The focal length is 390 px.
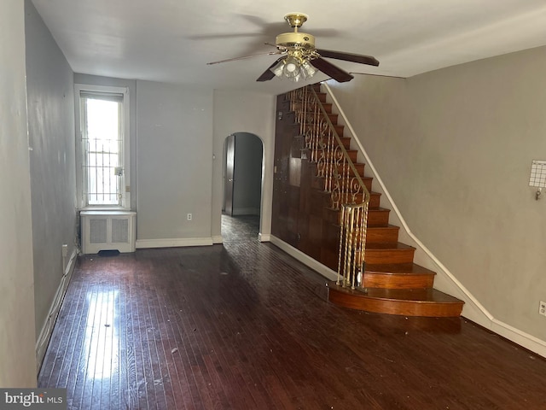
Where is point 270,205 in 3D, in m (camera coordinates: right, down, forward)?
(-0.06, 0.01, 7.38)

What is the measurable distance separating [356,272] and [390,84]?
258cm

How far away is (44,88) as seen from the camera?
3.44m

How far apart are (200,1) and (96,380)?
274cm

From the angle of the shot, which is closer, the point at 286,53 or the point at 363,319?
the point at 286,53

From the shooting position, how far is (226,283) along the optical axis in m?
4.93

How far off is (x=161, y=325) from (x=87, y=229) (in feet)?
9.67

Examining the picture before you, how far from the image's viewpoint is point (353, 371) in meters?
3.02

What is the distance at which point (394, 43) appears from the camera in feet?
11.7

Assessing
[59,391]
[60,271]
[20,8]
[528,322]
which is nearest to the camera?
[20,8]

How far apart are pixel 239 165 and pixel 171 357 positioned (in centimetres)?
705

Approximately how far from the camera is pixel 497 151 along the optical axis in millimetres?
3803

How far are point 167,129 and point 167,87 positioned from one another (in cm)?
66

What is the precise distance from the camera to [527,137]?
3.52m

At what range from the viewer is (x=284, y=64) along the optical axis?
2.89m

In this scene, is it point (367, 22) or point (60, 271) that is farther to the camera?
point (60, 271)

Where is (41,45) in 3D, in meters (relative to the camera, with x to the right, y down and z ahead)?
(-1.95, -1.34, 3.32)

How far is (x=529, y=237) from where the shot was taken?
3510mm

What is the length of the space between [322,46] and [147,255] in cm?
406

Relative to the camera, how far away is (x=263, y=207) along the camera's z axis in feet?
24.0

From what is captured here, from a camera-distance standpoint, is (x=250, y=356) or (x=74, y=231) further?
(x=74, y=231)

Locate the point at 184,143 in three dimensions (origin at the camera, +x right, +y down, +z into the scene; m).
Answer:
(-1.47, -1.02, 6.56)

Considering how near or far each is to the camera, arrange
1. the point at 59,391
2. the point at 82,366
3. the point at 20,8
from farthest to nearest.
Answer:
the point at 82,366 > the point at 59,391 > the point at 20,8
